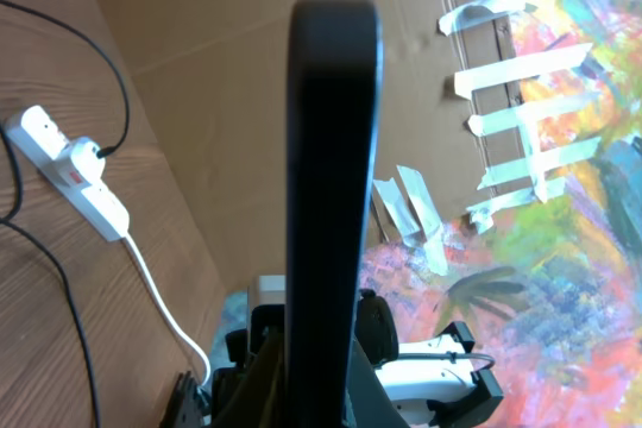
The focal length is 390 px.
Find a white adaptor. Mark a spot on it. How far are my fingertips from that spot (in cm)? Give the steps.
Where the fingertips would meet: pixel (294, 351), depth ≈ 9.5 cm
White adaptor: pixel (65, 159), depth ≈ 46.0 cm
Forward = object depth − fingertip depth = 46.0 − 9.5 = 36.5 cm
Right of the fingertips ≈ -27.7 cm
Down from the fingertips ≈ -9.9 cm
Straight-line distance = √(forward² + right² + down²) = √(36.5² + (-27.7)² + (-9.9)²) = 46.9 cm
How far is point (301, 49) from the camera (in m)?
0.044
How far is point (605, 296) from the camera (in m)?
1.083
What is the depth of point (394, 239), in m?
1.018
